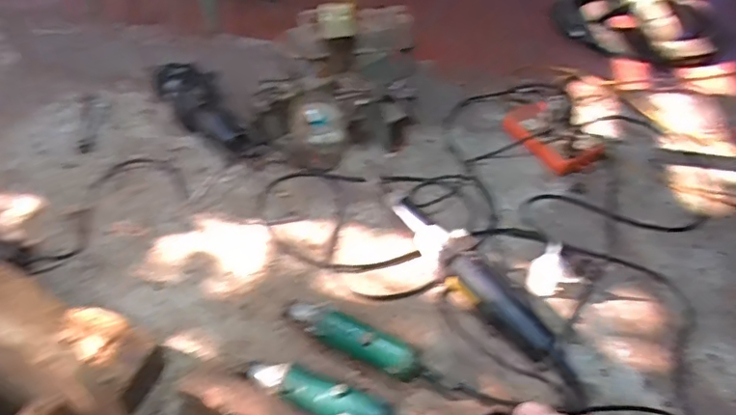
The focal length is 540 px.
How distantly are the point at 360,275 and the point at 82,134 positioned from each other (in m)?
0.651

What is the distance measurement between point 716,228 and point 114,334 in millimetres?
959

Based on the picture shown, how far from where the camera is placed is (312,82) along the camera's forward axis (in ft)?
3.336

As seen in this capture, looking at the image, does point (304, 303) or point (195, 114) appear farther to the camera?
point (195, 114)

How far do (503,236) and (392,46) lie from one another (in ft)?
1.466

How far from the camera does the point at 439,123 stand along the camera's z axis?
42.69 inches

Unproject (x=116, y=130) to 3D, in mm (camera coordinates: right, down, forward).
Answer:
(-497, -151, 1049)

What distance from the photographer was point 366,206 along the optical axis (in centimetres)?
90.3

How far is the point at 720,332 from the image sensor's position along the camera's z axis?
2.589ft

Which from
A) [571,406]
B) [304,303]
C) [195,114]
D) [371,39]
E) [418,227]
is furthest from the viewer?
[371,39]

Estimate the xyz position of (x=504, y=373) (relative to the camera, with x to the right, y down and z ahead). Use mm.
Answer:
(175, 213, 700)

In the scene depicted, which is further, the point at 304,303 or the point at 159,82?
the point at 159,82

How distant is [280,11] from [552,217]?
102.3 cm

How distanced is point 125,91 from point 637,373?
1.063 m

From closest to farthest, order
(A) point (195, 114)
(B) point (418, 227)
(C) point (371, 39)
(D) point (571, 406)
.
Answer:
(D) point (571, 406)
(B) point (418, 227)
(A) point (195, 114)
(C) point (371, 39)

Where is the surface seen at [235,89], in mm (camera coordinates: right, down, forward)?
(-274, -245, 1111)

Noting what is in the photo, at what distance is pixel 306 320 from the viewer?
2.351 ft

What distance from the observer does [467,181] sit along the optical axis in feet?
3.140

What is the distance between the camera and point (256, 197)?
0.944 meters

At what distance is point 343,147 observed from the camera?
1026mm

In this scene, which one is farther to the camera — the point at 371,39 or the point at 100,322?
the point at 371,39

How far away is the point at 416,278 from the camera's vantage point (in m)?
0.845

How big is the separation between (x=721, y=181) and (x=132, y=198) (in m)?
1.061
